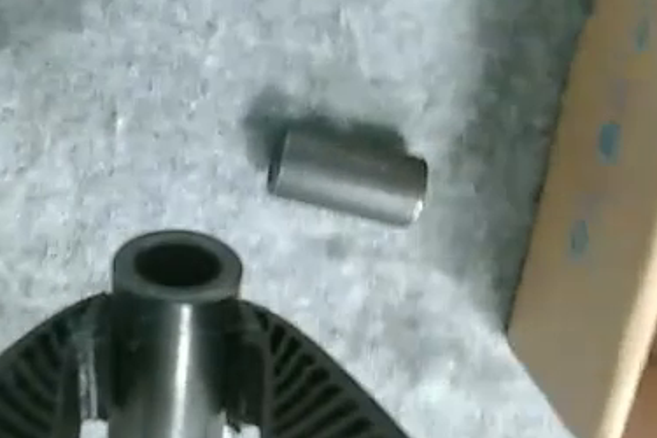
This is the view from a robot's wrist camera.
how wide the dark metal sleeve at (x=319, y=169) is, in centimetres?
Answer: Around 1.7 centimetres
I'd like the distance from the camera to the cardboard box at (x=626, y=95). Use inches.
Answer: Around 6.3 inches
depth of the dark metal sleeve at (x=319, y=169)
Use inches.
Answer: Around 7.0 inches
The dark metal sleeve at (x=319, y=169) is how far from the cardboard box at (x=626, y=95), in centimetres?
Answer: Around 6.4 centimetres
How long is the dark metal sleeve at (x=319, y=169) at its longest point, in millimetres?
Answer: Around 36 millimetres
